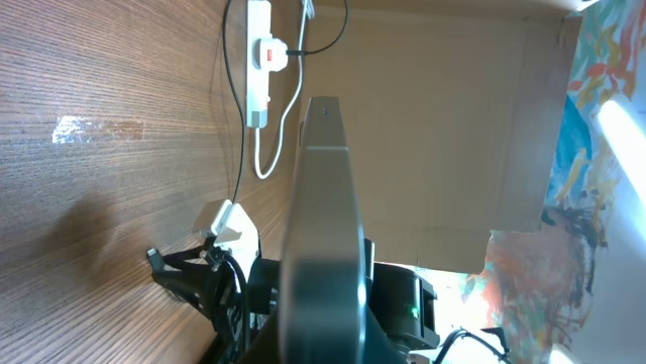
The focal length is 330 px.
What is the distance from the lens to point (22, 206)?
199 mm

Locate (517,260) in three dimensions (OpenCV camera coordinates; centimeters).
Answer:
(153.8, 61.2, 258.0)

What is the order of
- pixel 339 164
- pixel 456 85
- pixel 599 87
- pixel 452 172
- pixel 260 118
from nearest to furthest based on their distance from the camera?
pixel 339 164 → pixel 260 118 → pixel 456 85 → pixel 452 172 → pixel 599 87

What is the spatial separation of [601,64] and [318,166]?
3220 millimetres

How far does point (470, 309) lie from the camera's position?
2659 mm

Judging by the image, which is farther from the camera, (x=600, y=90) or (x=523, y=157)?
(x=600, y=90)

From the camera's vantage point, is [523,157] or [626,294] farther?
[626,294]

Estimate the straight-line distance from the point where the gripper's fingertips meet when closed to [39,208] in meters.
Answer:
0.217

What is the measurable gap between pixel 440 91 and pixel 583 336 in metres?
2.791

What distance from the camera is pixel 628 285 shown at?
2.486 meters

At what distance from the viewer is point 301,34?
35.01 inches

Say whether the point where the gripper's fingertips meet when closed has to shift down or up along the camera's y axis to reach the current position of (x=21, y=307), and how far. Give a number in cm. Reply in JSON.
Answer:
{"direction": "down", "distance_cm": 4.6}

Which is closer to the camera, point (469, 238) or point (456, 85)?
point (456, 85)

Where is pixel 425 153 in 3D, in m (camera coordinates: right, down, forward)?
(0.306, -0.090, 0.986)

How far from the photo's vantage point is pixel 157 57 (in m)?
0.307

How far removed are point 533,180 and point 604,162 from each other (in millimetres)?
2071

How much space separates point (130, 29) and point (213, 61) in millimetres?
155

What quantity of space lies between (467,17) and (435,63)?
14.1 cm

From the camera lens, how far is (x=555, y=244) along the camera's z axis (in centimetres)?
254.1

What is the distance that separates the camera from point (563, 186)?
8.174 ft

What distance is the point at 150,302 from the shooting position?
0.348 meters

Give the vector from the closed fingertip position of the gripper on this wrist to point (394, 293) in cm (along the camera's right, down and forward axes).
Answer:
(7.0, 7.4, 22.4)

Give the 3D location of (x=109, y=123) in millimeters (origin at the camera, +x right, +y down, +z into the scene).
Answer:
(-171, -47, 258)

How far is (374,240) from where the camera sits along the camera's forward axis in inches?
41.70

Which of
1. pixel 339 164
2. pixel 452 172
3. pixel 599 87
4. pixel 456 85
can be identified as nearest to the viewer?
pixel 339 164

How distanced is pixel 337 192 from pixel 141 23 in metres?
0.296

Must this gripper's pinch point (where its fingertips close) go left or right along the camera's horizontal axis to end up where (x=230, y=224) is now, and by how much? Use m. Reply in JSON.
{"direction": "left", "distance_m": 0.081}
